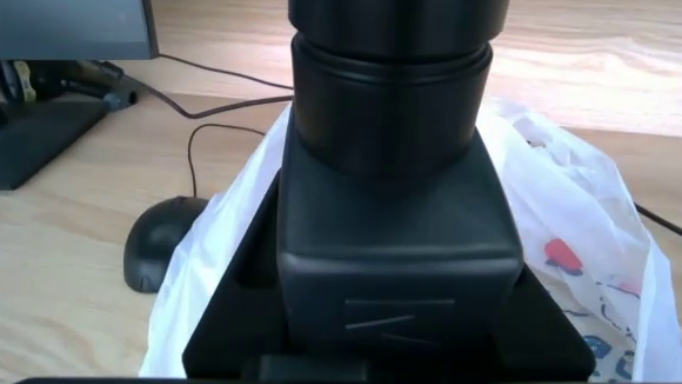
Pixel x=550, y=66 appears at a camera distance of 43.9 cm.
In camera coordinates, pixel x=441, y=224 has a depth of 6.1 cm.
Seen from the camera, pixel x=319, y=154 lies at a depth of 7.0 cm.
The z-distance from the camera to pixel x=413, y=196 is 6.4 cm.
